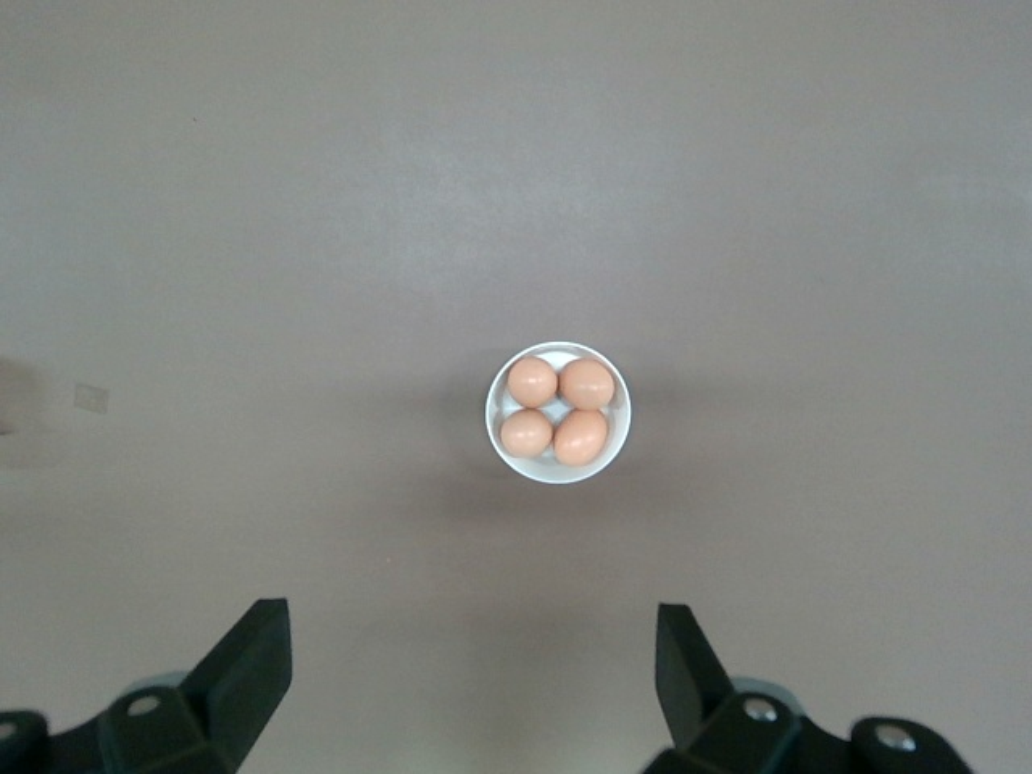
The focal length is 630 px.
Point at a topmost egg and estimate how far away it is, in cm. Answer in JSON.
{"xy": [532, 382], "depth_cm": 50.5}
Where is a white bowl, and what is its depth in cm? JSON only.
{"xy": [542, 468], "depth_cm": 53.3}
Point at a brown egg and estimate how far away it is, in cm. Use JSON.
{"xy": [582, 434], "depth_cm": 51.6}
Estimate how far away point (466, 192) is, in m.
0.53
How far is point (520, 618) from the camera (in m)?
0.60
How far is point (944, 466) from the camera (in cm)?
57.6
